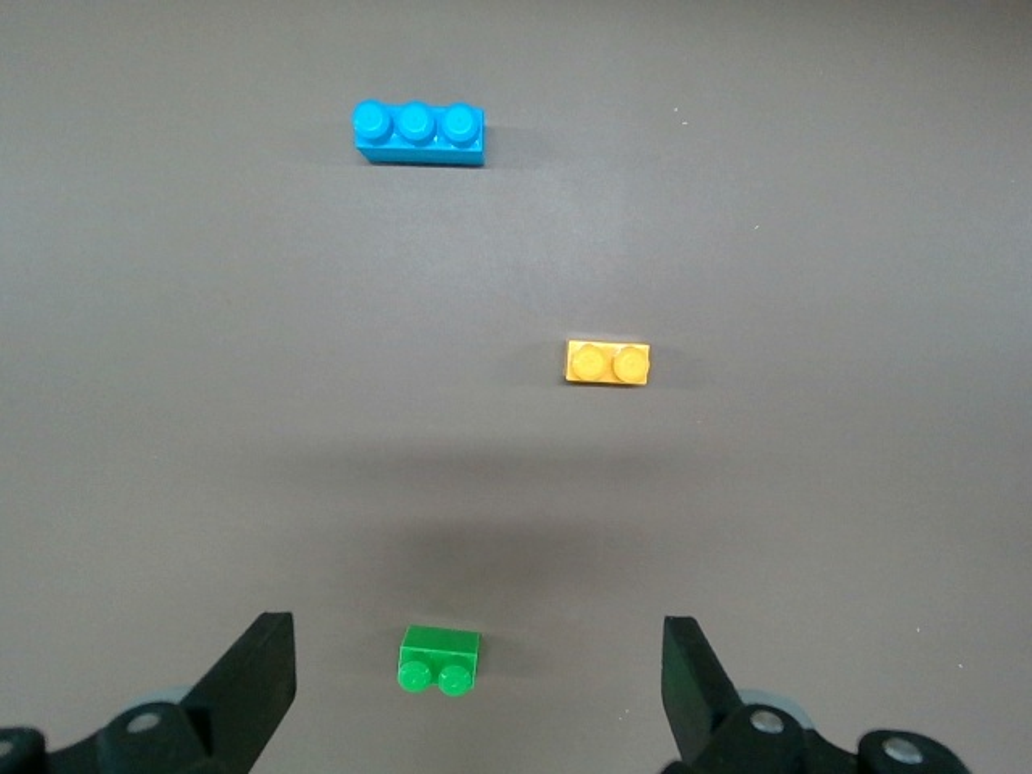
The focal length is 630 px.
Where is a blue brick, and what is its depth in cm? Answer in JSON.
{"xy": [416, 134], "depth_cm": 45.1}
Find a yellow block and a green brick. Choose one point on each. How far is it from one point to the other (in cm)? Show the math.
Yellow block: at (611, 363), depth ~ 47.5 cm
Green brick: at (441, 660), depth ~ 50.0 cm
Gap across the image ~ 27.2 cm
Depth gap = 50.0 - 47.5 = 2.5 cm
Distance = sqrt(gap across the image**2 + depth gap**2) = sqrt(27.2**2 + 2.5**2) = 27.3 cm
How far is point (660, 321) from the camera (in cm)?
51.4
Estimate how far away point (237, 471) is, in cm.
52.0
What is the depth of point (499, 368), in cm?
51.5
